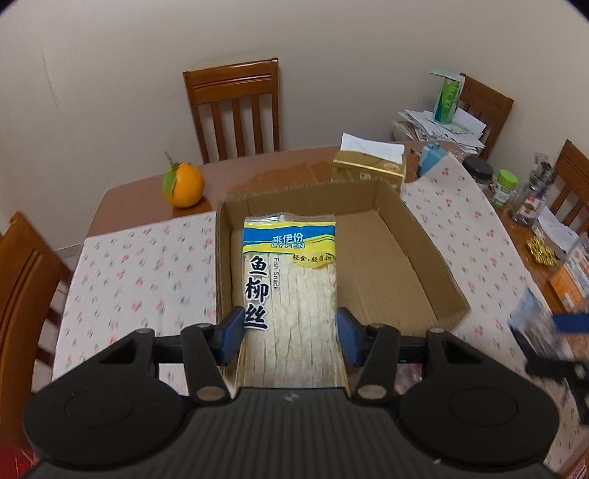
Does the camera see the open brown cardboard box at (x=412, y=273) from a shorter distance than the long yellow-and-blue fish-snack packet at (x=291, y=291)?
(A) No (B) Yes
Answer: A
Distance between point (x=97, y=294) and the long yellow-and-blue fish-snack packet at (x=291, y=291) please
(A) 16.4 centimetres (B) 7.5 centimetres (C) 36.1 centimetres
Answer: C
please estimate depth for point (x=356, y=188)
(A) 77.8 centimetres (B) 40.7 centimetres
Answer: B
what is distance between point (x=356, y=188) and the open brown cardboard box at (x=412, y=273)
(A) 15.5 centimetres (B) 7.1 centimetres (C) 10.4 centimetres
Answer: A
